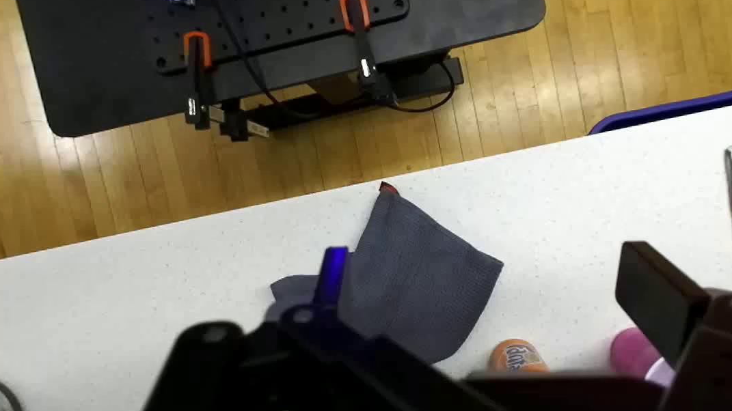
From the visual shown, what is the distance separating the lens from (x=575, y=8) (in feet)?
4.732

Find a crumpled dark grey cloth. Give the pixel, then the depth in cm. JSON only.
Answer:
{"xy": [420, 274], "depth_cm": 54.6}

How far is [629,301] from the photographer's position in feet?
0.490

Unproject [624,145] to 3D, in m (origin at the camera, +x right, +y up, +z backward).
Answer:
(0.287, 0.066, -0.545)

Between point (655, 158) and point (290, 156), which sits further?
point (290, 156)

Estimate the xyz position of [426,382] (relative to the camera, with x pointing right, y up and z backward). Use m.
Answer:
(0.010, -0.031, -0.086)

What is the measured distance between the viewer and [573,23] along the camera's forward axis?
144.6 cm

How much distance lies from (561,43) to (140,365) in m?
1.366

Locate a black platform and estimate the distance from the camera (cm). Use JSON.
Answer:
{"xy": [279, 54], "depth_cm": 56.1}

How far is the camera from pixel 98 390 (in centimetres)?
61.9

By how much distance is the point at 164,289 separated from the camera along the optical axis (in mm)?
605

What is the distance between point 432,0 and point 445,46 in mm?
51

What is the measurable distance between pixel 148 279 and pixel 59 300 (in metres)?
0.112

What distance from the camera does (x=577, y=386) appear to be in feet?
0.301

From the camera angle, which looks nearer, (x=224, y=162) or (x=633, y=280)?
(x=633, y=280)

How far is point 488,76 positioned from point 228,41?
1079 millimetres

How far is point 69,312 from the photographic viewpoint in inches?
24.26

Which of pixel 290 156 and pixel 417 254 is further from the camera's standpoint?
pixel 290 156

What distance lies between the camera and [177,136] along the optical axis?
5.197ft
